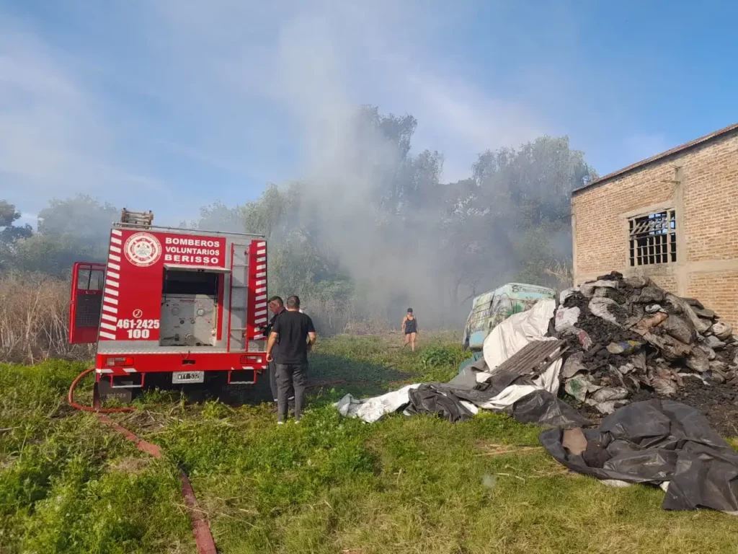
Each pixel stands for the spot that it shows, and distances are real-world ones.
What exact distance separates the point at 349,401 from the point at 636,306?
6246mm

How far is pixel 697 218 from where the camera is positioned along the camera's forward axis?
10750 millimetres

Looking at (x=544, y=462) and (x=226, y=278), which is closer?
(x=544, y=462)

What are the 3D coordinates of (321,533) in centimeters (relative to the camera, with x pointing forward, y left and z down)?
(350, 35, 189)

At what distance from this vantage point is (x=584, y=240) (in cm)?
1420

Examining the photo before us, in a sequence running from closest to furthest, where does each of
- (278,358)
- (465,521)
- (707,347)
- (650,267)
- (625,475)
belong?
(465,521) < (625,475) < (278,358) < (707,347) < (650,267)

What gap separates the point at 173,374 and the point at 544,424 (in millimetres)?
5345

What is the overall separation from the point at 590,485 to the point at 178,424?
4.83 metres

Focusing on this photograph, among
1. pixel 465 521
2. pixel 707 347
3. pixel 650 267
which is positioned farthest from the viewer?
pixel 650 267

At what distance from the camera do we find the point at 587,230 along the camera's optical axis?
1407 centimetres

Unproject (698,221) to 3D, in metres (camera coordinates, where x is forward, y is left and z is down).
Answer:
(10.73, -7.46, -1.25)

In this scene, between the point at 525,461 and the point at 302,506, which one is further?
the point at 525,461

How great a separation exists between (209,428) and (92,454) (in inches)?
51.5

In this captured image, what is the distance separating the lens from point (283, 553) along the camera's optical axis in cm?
333

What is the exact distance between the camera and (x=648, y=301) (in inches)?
369

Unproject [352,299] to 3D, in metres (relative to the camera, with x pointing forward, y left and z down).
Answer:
(32.78, 1.17, 1.52)

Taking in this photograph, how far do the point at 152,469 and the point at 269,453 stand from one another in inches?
43.8

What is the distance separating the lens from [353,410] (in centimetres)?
689

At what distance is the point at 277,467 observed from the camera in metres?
4.73

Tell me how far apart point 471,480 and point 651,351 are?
5.91 metres

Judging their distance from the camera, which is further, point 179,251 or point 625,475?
point 179,251

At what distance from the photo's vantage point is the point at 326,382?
978 centimetres

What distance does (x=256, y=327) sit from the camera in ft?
24.5
